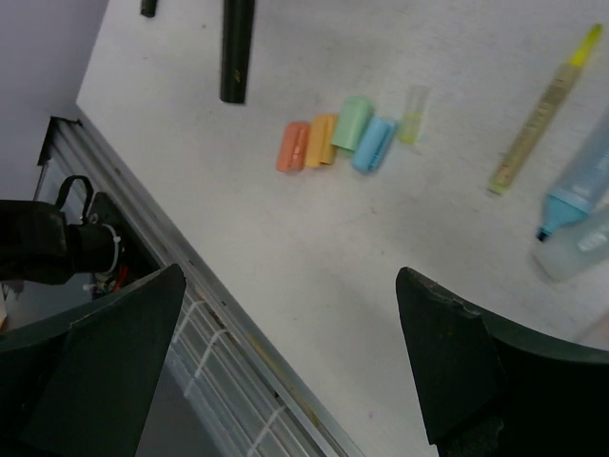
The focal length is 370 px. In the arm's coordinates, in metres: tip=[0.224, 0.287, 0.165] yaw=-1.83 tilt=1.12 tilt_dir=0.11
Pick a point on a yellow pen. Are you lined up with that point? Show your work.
Yellow pen: at (567, 73)
Where the gripper would land if lowered vertically: (418, 276)
Error right in the image ≈ 0.095 m
Error up in the image ≈ 0.117 m
Image right, in the arm's axes = (cos(yaw), sin(yaw)) = (cos(-1.83), sin(-1.83)) = (-0.256, -0.967)
Image up, in the arm's axes = (-sin(yaw), cos(yaw)) = (0.967, -0.256)
Move = error right × image right + error up × image up = 0.095 × (-0.256, -0.967) + 0.117 × (0.967, -0.256) = (0.089, -0.122) m
New position = tip + move = (0.224, 0.287) + (0.089, -0.122) = (0.313, 0.165) m
Length of the move = √(0.089² + (-0.122)²) = 0.151 m
Lined up (within 0.02 m)? 0.151 ≥ 0.02, so no
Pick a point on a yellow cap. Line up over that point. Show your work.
Yellow cap: at (580, 56)
Where the gripper would land if lowered vertically: (418, 276)
Error right in the image ≈ 0.101 m
Error up in the image ≈ 0.125 m
Image right, in the arm's axes = (cos(yaw), sin(yaw)) = (cos(-1.83), sin(-1.83)) = (-0.256, -0.967)
Image up, in the arm's axes = (-sin(yaw), cos(yaw)) = (0.967, -0.256)
Move = error right × image right + error up × image up = 0.101 × (-0.256, -0.967) + 0.125 × (0.967, -0.256) = (0.095, -0.130) m
New position = tip + move = (0.224, 0.287) + (0.095, -0.130) = (0.319, 0.157) m
Length of the move = √(0.095² + (-0.130)²) = 0.161 m
Lined up already (within 0.02 m)? 0.161 ≥ 0.02, so no
